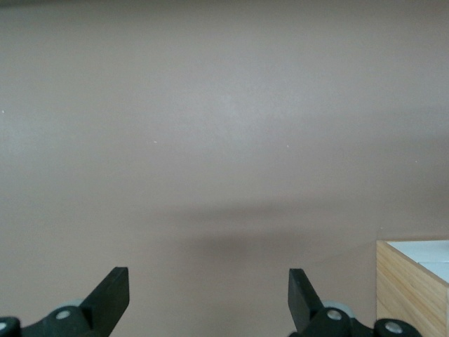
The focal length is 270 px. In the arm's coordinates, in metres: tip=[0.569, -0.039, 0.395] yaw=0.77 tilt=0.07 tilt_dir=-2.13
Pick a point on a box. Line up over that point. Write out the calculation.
Box: at (410, 284)
Going straight down, the gripper lands at: (236, 180)
Error right in the image ≈ 0.292 m
Error up in the image ≈ -0.161 m
Image right, in the arm's axes = (cos(yaw), sin(yaw)) = (cos(0.77), sin(0.77)) = (0.718, 0.696)
Image up, in the arm's axes = (-sin(yaw), cos(yaw)) = (-0.696, 0.718)
Move = error right * image right + error up * image up = 0.292 * (0.718, 0.696) + (-0.161) * (-0.696, 0.718) = (0.322, 0.088) m
Goal = tip + move = (0.569, -0.039) + (0.322, 0.088) = (0.891, 0.049) m
Distance to move = sqrt(0.322^2 + 0.088^2) = 0.334 m
Lined up to begin with (within 0.02 m)? 0.334 >= 0.02, so no
